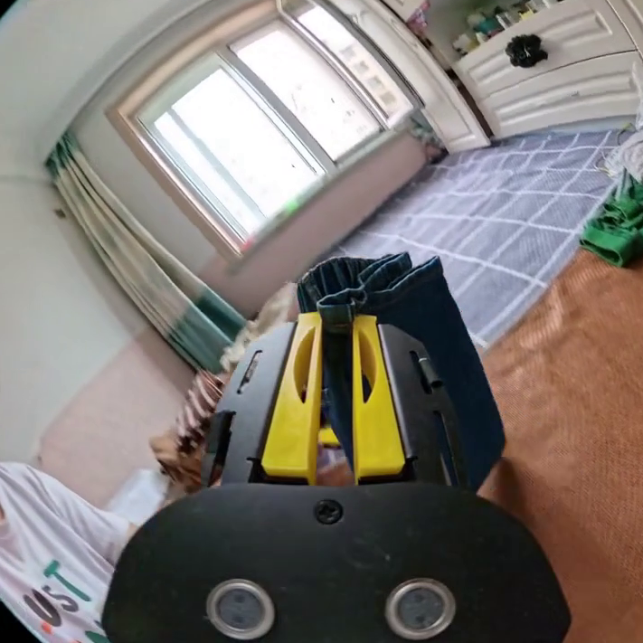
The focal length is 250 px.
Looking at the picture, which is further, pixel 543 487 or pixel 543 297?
pixel 543 297

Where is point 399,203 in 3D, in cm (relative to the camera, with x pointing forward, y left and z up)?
(185.7, -61.1, 94.7)

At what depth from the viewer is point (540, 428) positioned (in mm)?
317

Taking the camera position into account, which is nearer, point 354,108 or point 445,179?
point 445,179

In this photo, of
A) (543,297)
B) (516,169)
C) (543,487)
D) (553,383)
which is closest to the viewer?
(543,487)

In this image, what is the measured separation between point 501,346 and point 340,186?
194.2 centimetres

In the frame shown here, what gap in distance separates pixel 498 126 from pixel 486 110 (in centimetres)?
13.1

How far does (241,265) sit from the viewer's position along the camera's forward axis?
2.115 meters

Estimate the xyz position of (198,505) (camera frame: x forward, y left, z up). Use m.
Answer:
(0.046, 0.029, -0.042)

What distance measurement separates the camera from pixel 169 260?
1851 millimetres

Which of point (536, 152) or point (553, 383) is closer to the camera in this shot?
point (553, 383)

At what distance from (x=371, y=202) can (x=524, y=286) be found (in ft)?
5.888

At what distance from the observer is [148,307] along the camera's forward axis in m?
1.884

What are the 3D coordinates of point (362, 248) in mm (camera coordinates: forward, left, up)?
(1684, -273, 501)

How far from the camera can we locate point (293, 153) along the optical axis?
6.875 ft

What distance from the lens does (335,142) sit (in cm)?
209.3

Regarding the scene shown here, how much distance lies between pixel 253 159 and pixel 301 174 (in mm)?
479

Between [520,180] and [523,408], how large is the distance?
1129 mm

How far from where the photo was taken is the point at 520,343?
1.512 feet

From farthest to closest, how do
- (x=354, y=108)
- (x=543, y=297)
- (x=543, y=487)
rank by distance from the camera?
(x=354, y=108) > (x=543, y=297) > (x=543, y=487)

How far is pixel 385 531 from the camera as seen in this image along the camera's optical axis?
0.134 feet

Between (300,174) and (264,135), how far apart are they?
0.522m

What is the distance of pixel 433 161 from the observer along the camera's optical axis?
75.06 inches
